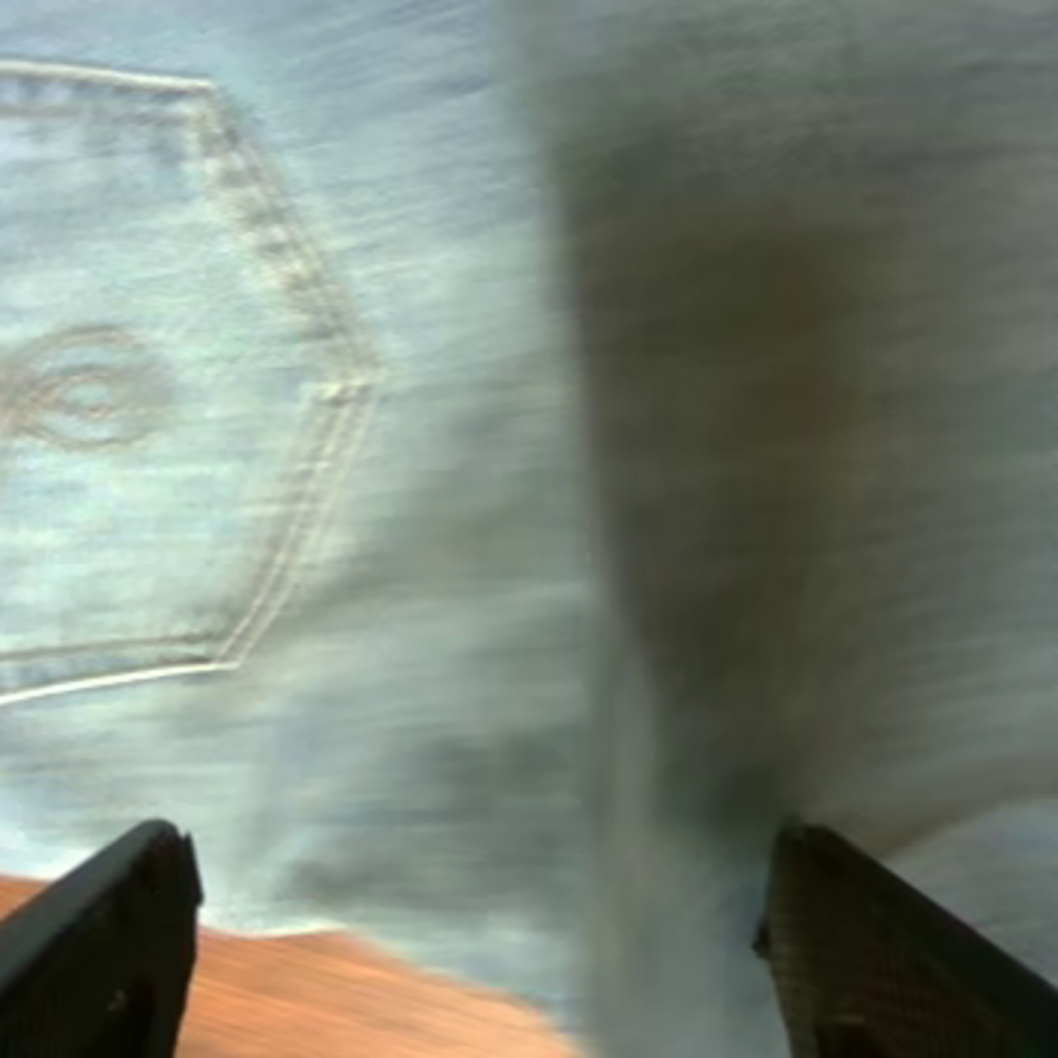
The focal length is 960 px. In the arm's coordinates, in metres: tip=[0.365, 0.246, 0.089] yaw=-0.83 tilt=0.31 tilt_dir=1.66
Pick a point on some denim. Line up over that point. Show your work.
Denim: at (471, 445)
Spot straight below the gripper: (601, 593)
Gap right in the image ≈ -0.027 m
Gap up in the image ≈ 0.027 m
Image right, in the arm's axes = (cos(yaw), sin(yaw)) = (cos(-0.83), sin(-0.83)) = (0.675, -0.738)
Image up, in the arm's axes = (-sin(yaw), cos(yaw)) = (0.738, 0.675)
Move = gap right × image right + gap up × image up = -0.027 × (0.675, -0.738) + 0.027 × (0.738, 0.675) = (0.002, 0.038) m
New position = tip + move = (0.365, 0.246) + (0.002, 0.038) = (0.367, 0.284) m
Length of the move = √(0.002² + 0.038²) = 0.038 m
Lined up to begin with (within 0.02 m)? 0.038 ≥ 0.02, so no
